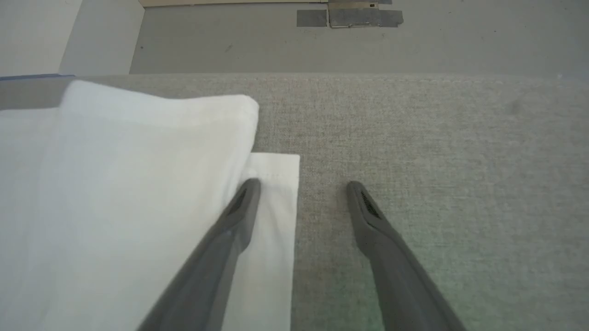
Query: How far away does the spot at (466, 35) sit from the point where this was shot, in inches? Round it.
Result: 21in
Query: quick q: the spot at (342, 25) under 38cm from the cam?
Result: no
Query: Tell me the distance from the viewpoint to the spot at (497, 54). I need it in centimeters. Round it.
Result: 52cm
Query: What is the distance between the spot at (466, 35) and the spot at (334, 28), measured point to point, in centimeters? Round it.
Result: 32cm
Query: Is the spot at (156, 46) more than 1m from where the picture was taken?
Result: no
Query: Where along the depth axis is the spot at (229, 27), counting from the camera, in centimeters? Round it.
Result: 55cm
